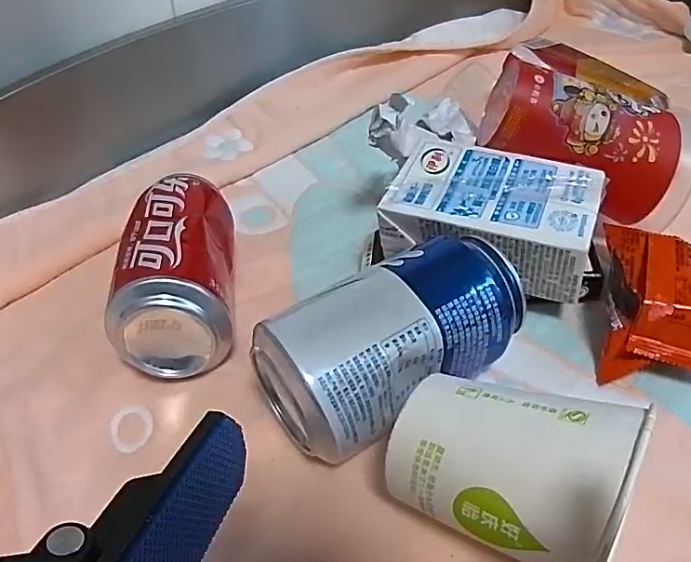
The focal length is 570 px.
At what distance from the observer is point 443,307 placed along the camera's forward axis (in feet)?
0.743

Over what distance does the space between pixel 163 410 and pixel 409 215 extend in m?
0.159

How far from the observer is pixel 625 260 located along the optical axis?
27.0cm

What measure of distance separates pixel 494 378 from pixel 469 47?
44.0 centimetres

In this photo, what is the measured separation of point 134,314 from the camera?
25.7 cm

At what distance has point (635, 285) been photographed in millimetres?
251

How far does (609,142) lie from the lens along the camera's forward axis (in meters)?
0.280

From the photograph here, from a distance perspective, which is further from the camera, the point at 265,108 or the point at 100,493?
the point at 265,108

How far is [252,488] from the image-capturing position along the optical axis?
0.780 feet

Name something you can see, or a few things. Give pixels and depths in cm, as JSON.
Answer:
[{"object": "orange packet", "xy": [667, 307], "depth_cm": 23.3}, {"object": "blue can", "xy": [378, 344], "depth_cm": 21.5}, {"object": "paper cup", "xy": [518, 479], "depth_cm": 16.8}, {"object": "carton", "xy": [490, 223], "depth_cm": 26.6}, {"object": "red can", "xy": [174, 274], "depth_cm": 25.8}]

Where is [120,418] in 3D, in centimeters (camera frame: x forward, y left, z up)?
(27.6, 11.9, -7.0)

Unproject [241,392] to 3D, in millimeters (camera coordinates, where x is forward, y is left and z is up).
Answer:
(281, 53, -55)

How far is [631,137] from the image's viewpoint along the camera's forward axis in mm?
279

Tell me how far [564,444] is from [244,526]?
13.7 cm

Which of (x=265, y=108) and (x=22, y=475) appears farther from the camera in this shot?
(x=265, y=108)

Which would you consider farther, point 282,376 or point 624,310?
point 624,310

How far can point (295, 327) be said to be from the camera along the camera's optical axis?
220mm

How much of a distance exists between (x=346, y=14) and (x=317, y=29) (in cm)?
3.8
